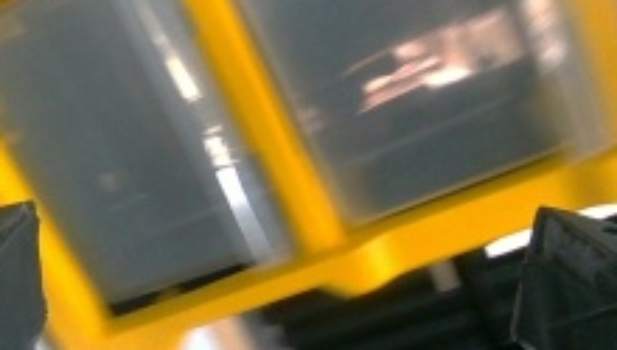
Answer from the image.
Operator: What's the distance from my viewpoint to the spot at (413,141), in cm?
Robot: It's roughly 19.3 centimetres from the lens.
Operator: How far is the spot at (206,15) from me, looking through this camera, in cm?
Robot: Around 17.7 centimetres.
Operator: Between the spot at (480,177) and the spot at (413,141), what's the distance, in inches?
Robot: 0.9 inches
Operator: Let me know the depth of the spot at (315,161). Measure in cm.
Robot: Looks like 19.6 centimetres.
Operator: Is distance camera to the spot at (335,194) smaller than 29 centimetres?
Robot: yes
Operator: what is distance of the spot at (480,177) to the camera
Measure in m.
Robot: Roughly 0.196 metres from the viewpoint.
